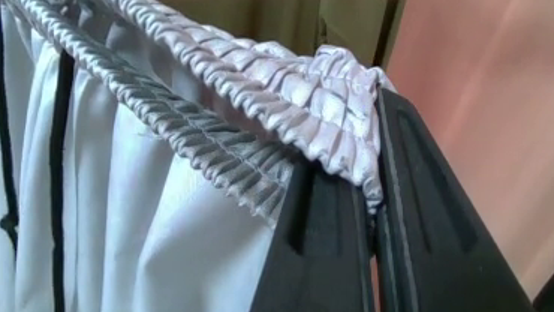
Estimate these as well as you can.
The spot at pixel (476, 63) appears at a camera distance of 51 cm.
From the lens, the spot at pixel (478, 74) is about 52 cm away.
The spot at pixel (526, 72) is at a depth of 48 cm.
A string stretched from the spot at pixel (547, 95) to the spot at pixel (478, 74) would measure 8 cm.
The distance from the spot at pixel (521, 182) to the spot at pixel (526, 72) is 13 cm.
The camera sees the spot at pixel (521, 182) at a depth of 53 cm.
